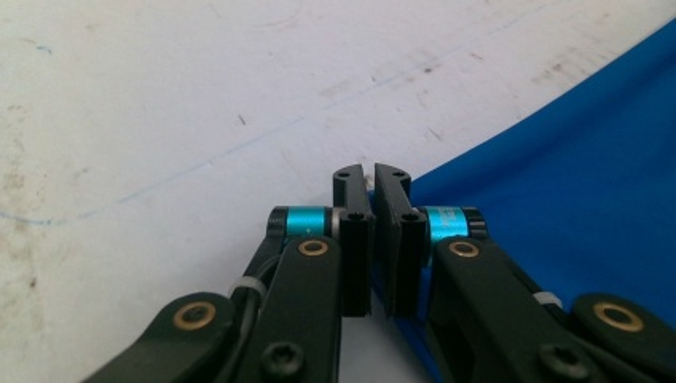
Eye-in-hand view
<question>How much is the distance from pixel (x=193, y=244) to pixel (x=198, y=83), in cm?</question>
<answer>About 7.7 centimetres, straight-line.</answer>
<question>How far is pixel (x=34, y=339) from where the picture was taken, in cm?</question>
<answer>Pixel (x=34, y=339) sits about 9.7 centimetres away.</answer>
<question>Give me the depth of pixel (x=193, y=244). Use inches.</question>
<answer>I'd estimate 4.5 inches.</answer>
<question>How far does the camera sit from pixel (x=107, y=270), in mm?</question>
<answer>Looks like 108 millimetres.</answer>
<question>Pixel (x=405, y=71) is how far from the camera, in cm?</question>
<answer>It's about 17.2 centimetres away.</answer>
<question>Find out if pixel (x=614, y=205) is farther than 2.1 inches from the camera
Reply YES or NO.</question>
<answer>YES</answer>
